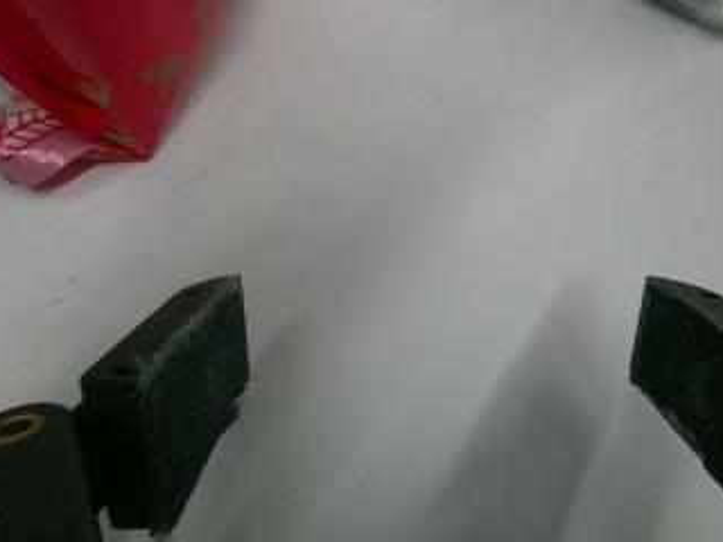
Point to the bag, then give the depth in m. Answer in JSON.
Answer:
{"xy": [89, 68], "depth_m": 0.105}

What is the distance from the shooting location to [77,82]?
0.108m

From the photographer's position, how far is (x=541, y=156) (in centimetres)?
14.1

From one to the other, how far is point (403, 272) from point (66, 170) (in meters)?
0.089

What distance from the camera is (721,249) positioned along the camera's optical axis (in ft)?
0.424

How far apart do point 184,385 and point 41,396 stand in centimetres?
5.4

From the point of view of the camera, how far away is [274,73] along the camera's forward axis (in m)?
0.150

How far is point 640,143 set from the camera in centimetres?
14.6

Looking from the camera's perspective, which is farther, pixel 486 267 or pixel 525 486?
pixel 486 267

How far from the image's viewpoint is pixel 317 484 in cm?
10.0

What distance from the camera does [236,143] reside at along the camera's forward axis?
5.38 inches

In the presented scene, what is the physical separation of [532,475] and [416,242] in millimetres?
60

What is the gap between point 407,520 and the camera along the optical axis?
0.318 feet

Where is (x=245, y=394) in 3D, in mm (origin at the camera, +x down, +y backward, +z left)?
(26, -106, 25)

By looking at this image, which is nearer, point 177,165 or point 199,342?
point 199,342

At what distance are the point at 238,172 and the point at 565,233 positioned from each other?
89mm

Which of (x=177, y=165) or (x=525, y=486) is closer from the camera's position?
(x=525, y=486)

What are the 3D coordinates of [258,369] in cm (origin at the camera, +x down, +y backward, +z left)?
(2.1, -10.9, 2.2)
